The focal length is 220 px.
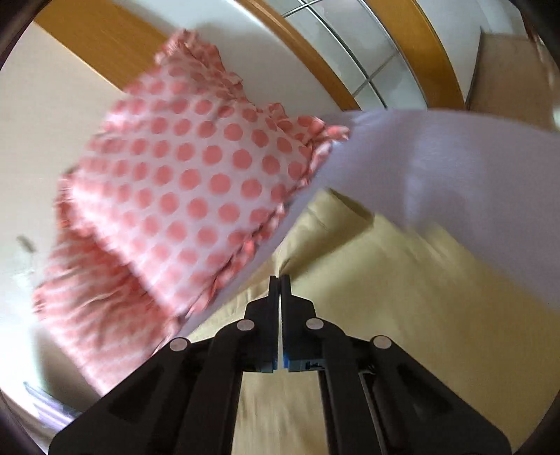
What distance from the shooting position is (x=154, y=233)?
269 millimetres

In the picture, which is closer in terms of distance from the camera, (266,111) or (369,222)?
(369,222)

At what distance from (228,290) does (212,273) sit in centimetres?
3.5

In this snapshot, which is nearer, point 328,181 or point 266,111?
point 328,181

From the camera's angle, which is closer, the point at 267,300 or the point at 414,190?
the point at 267,300

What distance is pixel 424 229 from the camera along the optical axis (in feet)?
0.452

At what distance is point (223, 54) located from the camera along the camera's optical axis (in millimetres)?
365

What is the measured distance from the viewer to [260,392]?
16.0 centimetres

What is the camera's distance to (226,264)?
1.047 feet

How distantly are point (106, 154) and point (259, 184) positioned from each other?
0.881 ft

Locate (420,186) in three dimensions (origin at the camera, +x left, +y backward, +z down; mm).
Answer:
(-140, -178, -42)

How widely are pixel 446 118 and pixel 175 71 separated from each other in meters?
0.413

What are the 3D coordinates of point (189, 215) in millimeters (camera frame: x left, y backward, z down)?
(121, -269, -17)

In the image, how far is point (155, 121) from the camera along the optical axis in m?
0.259

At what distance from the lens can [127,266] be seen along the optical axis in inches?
16.11

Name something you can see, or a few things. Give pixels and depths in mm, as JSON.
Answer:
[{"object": "pale lilac bedsheet", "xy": [438, 158], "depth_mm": 176}, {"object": "pants", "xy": [403, 315], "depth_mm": 107}]

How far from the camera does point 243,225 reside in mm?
296

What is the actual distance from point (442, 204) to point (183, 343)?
210 mm
